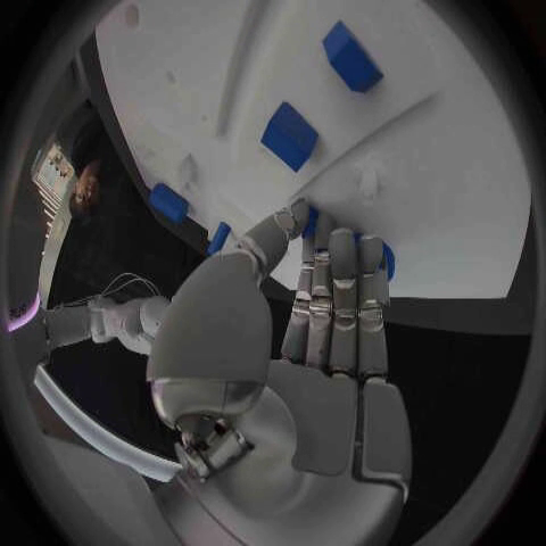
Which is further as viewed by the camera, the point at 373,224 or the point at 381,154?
the point at 373,224

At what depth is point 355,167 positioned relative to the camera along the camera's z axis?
2.83 inches

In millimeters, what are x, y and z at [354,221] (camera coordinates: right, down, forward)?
(59, -32, 106)

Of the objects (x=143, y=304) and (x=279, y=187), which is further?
(x=143, y=304)

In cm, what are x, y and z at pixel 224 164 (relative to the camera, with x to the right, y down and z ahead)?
(-4.4, -7.5, 11.7)

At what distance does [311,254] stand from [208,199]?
0.14 meters

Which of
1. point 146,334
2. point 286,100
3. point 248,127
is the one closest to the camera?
point 286,100

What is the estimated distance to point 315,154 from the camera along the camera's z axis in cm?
7.0

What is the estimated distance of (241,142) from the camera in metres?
0.09

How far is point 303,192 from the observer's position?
0.351 ft

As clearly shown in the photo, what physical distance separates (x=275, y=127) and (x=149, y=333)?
1.130 ft

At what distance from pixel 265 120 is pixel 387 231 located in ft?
0.33

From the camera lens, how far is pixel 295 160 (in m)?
0.06

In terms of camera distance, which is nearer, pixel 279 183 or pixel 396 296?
pixel 279 183

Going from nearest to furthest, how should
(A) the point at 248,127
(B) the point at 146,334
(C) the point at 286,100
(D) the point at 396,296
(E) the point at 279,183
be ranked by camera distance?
(C) the point at 286,100 < (A) the point at 248,127 < (E) the point at 279,183 < (D) the point at 396,296 < (B) the point at 146,334

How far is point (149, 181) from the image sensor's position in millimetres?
206

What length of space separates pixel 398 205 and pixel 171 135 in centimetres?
18.9

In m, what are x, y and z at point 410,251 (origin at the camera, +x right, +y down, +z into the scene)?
(0.107, -0.014, 0.097)

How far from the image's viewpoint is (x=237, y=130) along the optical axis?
0.281 ft

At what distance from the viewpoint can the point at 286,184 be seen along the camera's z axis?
0.335 feet

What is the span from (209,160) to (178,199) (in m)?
0.12

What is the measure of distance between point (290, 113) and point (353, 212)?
0.229 ft

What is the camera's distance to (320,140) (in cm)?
6.3
